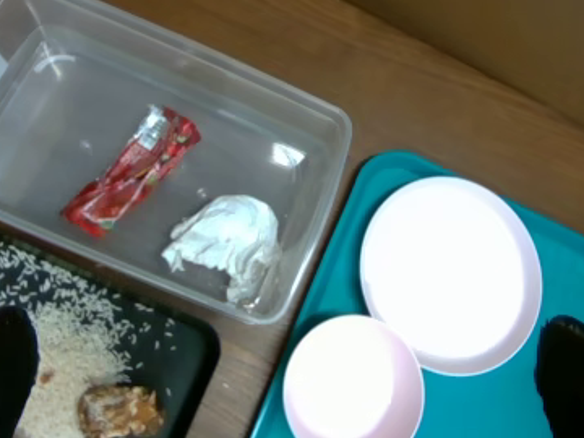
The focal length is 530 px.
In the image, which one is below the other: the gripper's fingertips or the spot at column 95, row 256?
the gripper's fingertips
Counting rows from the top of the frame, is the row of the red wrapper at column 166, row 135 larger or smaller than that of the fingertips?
smaller
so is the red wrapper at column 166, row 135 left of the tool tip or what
yes
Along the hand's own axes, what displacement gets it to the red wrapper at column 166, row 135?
left 112 mm / down 126 mm / forward 365 mm
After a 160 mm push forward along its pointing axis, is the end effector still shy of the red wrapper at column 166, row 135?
yes
